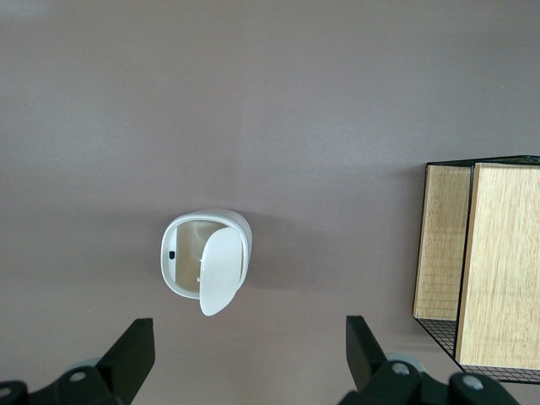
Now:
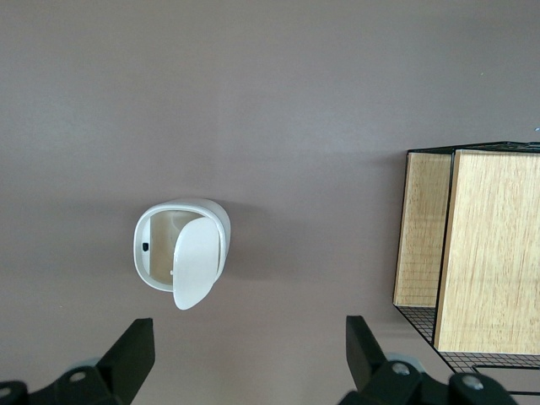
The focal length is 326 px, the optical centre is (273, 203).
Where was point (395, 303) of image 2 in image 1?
[415, 315]
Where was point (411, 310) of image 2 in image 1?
[431, 322]
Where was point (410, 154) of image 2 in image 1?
[429, 167]
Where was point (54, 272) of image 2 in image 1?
[84, 279]
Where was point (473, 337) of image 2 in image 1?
[496, 351]
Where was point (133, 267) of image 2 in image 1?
[160, 274]
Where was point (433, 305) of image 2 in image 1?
[454, 318]
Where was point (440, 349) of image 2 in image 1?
[461, 362]
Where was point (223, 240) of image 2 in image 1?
[245, 250]
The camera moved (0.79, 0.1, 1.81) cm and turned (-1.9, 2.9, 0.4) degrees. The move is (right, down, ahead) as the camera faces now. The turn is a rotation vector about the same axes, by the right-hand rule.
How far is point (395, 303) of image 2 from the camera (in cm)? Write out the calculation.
In image 1: (415, 315)
Lens distortion: small
With the camera's turn undone = (415, 315) rotated by (1.9, -2.9, -0.4) degrees = (395, 300)
Shift in y = 300 - 303 = -3 px, too small to triangulate
Depth by eye ~ 62.4 cm
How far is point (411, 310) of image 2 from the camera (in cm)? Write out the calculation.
In image 1: (431, 322)
Lens distortion: small
With the camera's turn undone = (431, 322) rotated by (1.9, -2.9, -0.4) degrees = (410, 306)
Shift in y = 306 - 310 = -4 px, too small to triangulate
Depth by eye ~ 62.3 cm
